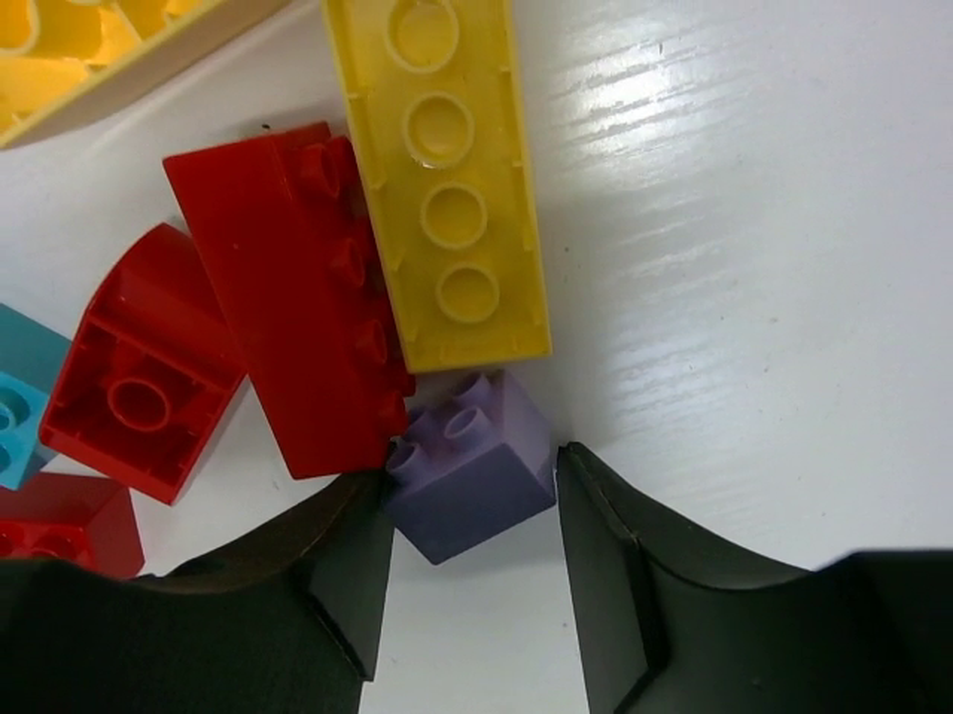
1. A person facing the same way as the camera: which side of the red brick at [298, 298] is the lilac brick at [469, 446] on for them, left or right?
right
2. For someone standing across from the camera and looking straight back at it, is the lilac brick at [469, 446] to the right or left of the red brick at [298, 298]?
left
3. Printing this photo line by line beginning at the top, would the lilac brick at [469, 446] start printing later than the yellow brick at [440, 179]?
yes
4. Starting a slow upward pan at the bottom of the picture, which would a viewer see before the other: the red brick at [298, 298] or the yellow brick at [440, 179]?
the red brick
